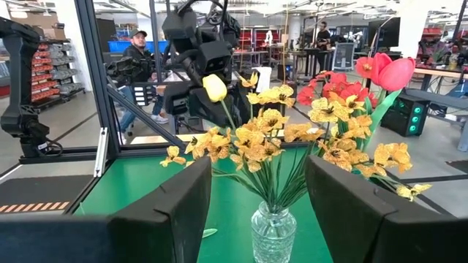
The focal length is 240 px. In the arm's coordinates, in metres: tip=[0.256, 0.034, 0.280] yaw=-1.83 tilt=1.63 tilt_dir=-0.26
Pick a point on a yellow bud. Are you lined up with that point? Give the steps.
Yellow bud: at (216, 87)
Going straight down, the gripper lands: below the image
Error right in the image ≈ -0.040 m
Error up in the image ≈ 0.300 m
Image right, in the arm's axes = (cos(yaw), sin(yaw)) = (cos(-1.83), sin(-1.83)) = (-0.256, -0.967)
Image up, in the arm's axes = (-sin(yaw), cos(yaw)) = (0.967, -0.256)
Move = error right · image right + error up · image up = -0.040 · (-0.256, -0.967) + 0.300 · (0.967, -0.256) = (0.300, -0.038) m
Target = tip + move = (0.256, 0.034) + (0.300, -0.038) = (0.556, -0.004) m
Length of the move = √(0.300² + (-0.038)²) = 0.302 m
Lined up (within 0.02 m)? 0.302 ≥ 0.02, so no
